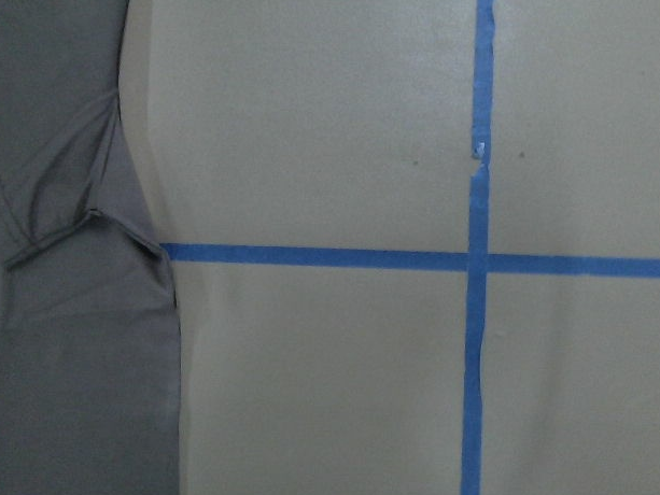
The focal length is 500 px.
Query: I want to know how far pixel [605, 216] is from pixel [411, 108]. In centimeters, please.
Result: 11.4 cm.
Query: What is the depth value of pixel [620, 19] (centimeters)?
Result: 25.6 cm.
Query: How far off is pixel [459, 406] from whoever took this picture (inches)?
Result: 10.1 in.
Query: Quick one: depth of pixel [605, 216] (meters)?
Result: 0.253 m.
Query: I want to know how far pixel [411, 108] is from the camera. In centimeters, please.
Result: 26.5 cm.
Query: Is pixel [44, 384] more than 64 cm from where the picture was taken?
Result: No.
